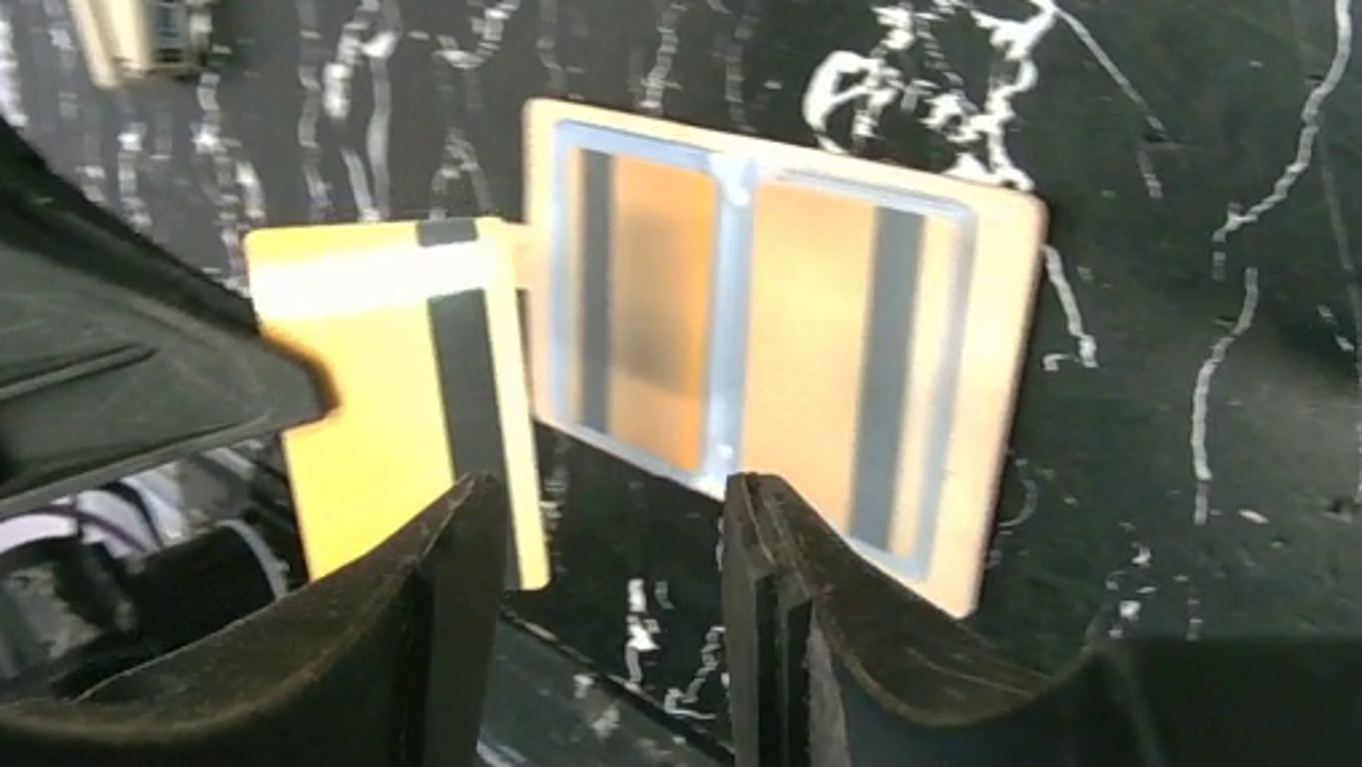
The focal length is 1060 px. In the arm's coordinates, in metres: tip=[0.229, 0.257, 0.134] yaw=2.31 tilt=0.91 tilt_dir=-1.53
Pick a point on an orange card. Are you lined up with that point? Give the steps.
Orange card: pixel (390, 400)
Where the gripper would land if it went straight down: (990, 321)
Offset right in the picture ≈ -0.083 m
Offset up in the picture ≈ -0.014 m
Picture right, in the arm's axes = (cos(yaw), sin(yaw)) = (cos(2.31), sin(2.31)) = (-0.674, 0.739)
Picture up, in the arm's axes = (-sin(yaw), cos(yaw)) = (-0.739, -0.674)
Move = offset right · picture right + offset up · picture up = -0.083 · (-0.674, 0.739) + (-0.014) · (-0.739, -0.674) = (0.066, -0.052) m
Goal = tip + move = (0.229, 0.257) + (0.066, -0.052) = (0.295, 0.205) m
Length of the move = √(0.066² + (-0.052)²) = 0.084 m
Lined up (within 0.02 m)? 0.084 ≥ 0.02, so no
